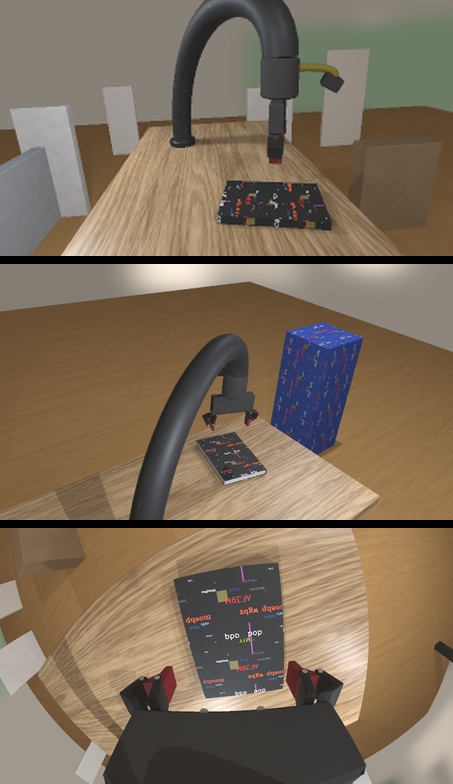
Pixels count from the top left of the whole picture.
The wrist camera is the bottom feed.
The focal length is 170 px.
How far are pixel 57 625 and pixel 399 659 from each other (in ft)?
13.20

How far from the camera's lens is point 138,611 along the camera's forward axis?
23.6 cm

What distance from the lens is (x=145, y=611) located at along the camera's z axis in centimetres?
23.6

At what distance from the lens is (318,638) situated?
0.25m

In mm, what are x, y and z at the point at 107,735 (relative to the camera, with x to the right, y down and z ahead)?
(-400, 267, 419)

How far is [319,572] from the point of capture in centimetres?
20.2

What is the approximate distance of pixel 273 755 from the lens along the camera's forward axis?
6.4cm

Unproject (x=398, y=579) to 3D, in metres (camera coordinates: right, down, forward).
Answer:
(1.653, -0.738, 0.867)

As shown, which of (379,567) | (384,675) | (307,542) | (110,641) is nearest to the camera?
(307,542)

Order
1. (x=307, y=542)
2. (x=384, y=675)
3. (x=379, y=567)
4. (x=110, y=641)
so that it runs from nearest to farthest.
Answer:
(x=307, y=542), (x=110, y=641), (x=379, y=567), (x=384, y=675)

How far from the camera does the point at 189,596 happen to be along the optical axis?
21.1 centimetres

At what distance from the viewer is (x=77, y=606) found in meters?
1.07

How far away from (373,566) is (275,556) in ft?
4.85

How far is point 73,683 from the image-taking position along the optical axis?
1.046 feet

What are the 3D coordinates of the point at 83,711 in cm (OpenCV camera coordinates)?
(-45.3, 17.7, 37.3)

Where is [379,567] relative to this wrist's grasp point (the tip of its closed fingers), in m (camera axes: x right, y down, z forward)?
(1.315, -0.778, 0.713)

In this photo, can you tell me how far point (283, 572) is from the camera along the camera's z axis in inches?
8.16

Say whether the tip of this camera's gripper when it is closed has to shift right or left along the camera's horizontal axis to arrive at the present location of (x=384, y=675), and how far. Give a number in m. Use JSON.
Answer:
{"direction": "right", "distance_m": 1.906}

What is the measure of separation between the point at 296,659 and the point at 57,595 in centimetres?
207.9

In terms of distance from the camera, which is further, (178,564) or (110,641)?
(110,641)

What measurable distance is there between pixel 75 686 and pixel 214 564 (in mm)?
465

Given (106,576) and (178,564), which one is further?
(106,576)

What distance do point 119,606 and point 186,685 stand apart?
0.19 meters

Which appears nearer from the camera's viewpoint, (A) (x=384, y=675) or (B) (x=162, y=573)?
(B) (x=162, y=573)

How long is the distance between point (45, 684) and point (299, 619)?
0.77 meters

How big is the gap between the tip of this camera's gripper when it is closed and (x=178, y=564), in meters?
0.17
